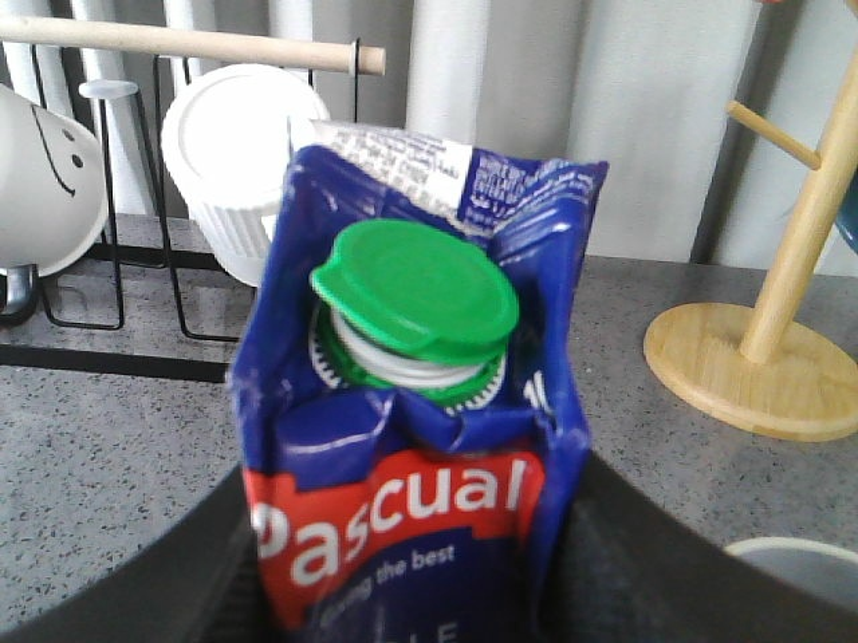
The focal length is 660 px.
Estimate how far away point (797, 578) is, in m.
0.188
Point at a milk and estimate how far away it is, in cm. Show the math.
Location: (402, 444)
Endpoints: (229, 378), (578, 400)
Size in pixels = sqrt((578 - 229)^2 + (400 - 378)^2) = 350 px
Actual size: about 4.3 cm
Distance from the camera = focal length * actual size / size in pixels = 660 * 4.3 / 350 = 8.1 cm
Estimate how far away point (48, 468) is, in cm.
31.2
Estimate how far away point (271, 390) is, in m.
0.077
